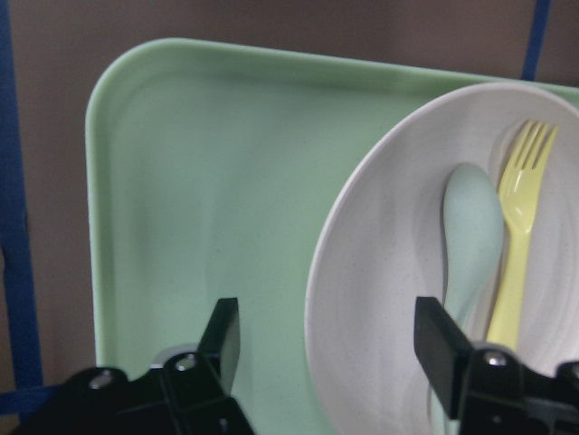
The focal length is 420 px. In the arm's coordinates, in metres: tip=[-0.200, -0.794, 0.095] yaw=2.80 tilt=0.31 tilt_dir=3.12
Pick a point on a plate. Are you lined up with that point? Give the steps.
Plate: at (378, 256)
Going straight down, the gripper lands at: (290, 281)
Gap right in the image ≈ 0.046 m
Gap up in the image ≈ 0.010 m
Image right, in the arm's axes = (cos(yaw), sin(yaw)) = (cos(2.80), sin(2.80)) = (-0.942, 0.335)
Image up, in the arm's axes = (-sin(yaw), cos(yaw)) = (-0.335, -0.942)
Move = gap right × image right + gap up × image up = 0.046 × (-0.942, 0.335) + 0.010 × (-0.335, -0.942) = (-0.047, 0.006) m
Target = tip + move = (-0.200, -0.794) + (-0.047, 0.006) = (-0.247, -0.788) m
Length of the move = √((-0.047)² + 0.006²) = 0.047 m
Lined up (within 0.02 m)? 0.047 ≥ 0.02, so no
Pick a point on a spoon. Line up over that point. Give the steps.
Spoon: at (471, 207)
Going straight down, the gripper lands at: (290, 281)
Gap right in the image ≈ 0.095 m
Gap up in the image ≈ 0.034 m
Image right, in the arm's axes = (cos(yaw), sin(yaw)) = (cos(2.80), sin(2.80)) = (-0.942, 0.335)
Image up, in the arm's axes = (-sin(yaw), cos(yaw)) = (-0.335, -0.942)
Move = gap right × image right + gap up × image up = 0.095 × (-0.942, 0.335) + 0.034 × (-0.335, -0.942) = (-0.101, 0.000) m
Target = tip + move = (-0.200, -0.794) + (-0.101, 0.000) = (-0.301, -0.794) m
Length of the move = √((-0.101)² + 0.000²) = 0.101 m
Already lined up (within 0.02 m)? 0.101 ≥ 0.02, so no
